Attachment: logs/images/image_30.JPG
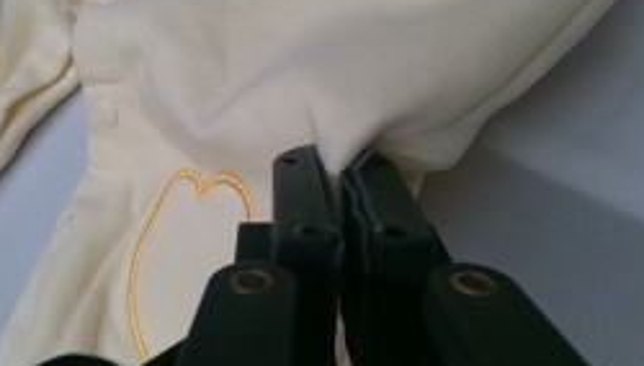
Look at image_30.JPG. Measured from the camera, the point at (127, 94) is 16.7 centimetres away.
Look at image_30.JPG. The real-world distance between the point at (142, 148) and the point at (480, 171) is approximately 9.4 centimetres.
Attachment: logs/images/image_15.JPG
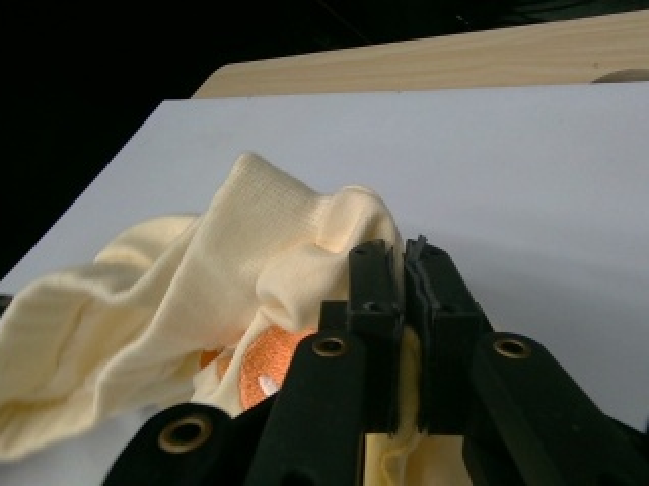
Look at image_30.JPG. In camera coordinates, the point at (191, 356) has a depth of 5.6 centimetres.
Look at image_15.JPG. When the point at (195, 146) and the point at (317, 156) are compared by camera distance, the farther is the point at (195, 146).
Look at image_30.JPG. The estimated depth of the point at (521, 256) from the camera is 12.6 centimetres.
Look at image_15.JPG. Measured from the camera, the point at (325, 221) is 16.2 centimetres away.
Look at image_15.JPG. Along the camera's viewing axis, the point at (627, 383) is 15.3 centimetres out.
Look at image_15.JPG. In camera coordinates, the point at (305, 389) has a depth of 6.0 centimetres.
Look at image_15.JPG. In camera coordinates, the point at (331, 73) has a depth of 46.1 centimetres.
